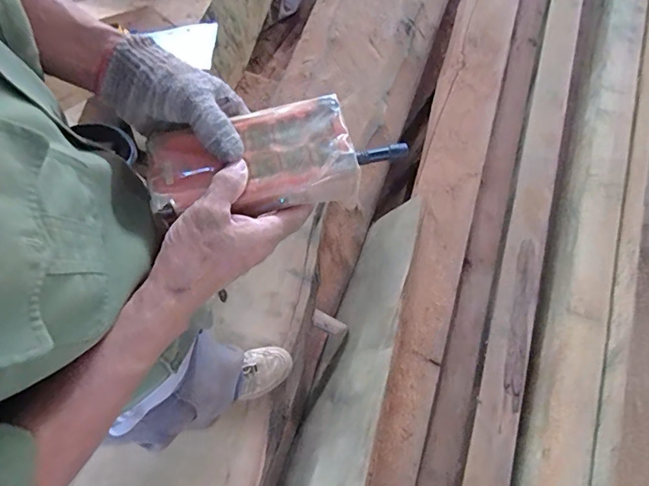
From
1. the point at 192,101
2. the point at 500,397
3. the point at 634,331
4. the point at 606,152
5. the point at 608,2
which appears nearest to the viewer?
the point at 192,101

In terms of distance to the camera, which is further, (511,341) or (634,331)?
(511,341)

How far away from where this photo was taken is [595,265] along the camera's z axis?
1.168 meters

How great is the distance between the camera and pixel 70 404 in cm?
29.6

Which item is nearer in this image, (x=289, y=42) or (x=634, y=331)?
(x=634, y=331)

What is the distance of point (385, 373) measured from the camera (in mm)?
1154

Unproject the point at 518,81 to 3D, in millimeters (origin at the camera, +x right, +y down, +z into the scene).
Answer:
(704, -586, 1684)

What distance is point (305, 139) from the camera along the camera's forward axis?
381 mm

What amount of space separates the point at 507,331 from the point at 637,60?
0.924 meters

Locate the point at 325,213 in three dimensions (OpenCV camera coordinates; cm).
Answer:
(0.3, -9.4, 148.8)

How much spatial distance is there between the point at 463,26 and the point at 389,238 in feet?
2.812

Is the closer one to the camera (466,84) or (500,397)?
(500,397)

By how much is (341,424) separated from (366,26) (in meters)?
1.404

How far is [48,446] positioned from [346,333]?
1142 millimetres

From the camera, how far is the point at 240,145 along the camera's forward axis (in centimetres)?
37.6

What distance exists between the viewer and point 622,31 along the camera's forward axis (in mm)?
1481

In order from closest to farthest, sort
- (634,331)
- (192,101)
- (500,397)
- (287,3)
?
1. (192,101)
2. (634,331)
3. (500,397)
4. (287,3)

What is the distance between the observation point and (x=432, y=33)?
70.03 inches

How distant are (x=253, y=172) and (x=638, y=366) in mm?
1021

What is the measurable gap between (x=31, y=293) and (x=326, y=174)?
21.7 cm

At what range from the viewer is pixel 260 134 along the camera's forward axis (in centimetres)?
38.5

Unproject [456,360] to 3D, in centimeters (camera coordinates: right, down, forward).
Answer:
(37.4, 33.2, 131.0)

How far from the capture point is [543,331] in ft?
3.846
